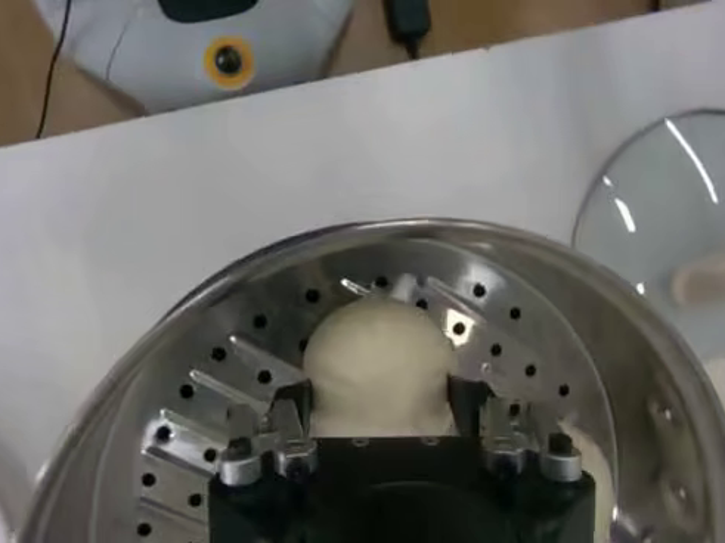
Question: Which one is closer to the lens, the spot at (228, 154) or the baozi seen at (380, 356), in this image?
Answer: the baozi seen at (380, 356)

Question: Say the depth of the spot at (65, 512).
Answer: approximately 19 centimetres

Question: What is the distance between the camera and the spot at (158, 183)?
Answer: approximately 36 centimetres

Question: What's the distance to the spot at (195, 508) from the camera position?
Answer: approximately 23 centimetres

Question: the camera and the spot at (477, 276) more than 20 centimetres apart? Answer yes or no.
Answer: yes

